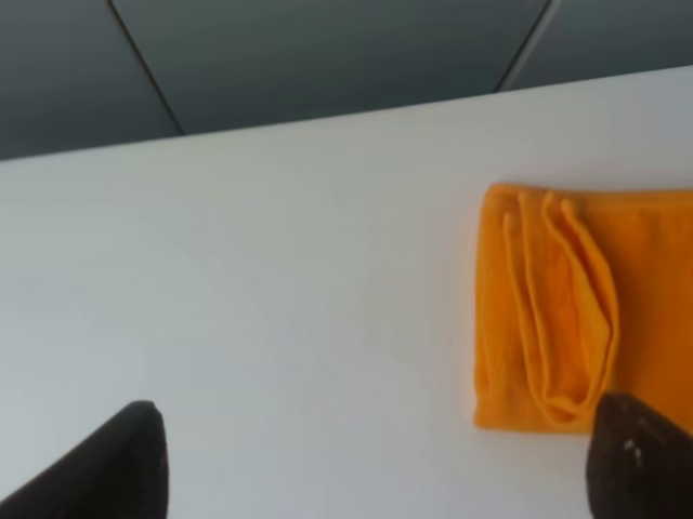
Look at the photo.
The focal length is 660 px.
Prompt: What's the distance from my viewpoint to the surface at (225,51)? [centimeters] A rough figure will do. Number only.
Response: 57

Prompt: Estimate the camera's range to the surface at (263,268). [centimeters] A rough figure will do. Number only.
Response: 46

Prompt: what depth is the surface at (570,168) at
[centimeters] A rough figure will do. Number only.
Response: 49

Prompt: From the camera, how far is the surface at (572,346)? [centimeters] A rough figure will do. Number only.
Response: 41

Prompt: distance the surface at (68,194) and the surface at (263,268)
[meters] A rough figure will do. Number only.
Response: 0.14

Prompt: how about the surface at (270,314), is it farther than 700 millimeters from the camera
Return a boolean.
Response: False

